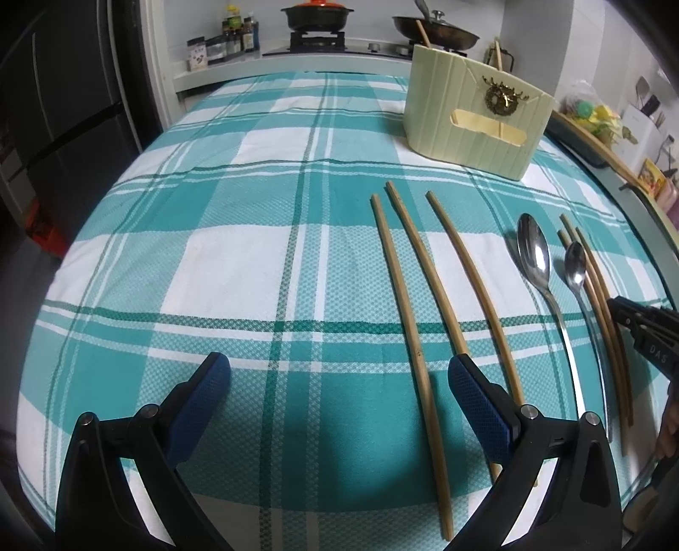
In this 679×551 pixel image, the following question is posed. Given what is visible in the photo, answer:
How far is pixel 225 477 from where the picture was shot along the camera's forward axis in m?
0.089

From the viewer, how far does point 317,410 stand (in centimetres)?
11.3

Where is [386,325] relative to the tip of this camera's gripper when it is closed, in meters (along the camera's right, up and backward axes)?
(0.027, 0.010, -0.010)

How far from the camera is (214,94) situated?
43.7 cm

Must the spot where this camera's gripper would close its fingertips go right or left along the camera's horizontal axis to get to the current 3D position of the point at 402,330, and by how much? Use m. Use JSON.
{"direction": "right", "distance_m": 0.036}

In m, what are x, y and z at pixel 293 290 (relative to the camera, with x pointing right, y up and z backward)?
(-0.025, -0.006, -0.151)

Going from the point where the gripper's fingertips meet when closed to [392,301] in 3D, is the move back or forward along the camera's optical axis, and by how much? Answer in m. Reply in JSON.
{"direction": "forward", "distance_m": 0.019}

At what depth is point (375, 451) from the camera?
0.101 meters

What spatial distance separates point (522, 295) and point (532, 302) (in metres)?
0.010

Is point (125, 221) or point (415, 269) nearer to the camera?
point (415, 269)

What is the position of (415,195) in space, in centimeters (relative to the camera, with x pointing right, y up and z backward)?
(6.7, 7.3, -21.1)

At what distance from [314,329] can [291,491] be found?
8.5cm

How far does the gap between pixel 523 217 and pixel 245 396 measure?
23.3cm

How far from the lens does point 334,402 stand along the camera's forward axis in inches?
4.55

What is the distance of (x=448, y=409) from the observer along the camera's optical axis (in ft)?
0.370

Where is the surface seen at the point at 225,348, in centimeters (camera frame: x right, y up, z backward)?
(-6.0, -3.6, -12.8)

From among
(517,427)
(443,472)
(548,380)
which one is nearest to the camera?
(517,427)

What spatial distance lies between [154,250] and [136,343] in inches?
3.06

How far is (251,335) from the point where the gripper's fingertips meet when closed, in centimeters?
4.7

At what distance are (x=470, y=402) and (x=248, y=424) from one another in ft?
0.325

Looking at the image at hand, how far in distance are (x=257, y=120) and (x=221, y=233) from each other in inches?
9.25

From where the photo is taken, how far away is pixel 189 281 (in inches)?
5.97

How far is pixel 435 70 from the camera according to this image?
17.9 centimetres

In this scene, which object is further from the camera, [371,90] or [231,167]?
[371,90]

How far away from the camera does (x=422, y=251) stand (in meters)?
0.169

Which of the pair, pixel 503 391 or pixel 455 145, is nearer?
pixel 503 391

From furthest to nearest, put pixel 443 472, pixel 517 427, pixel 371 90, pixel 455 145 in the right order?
pixel 371 90, pixel 455 145, pixel 443 472, pixel 517 427
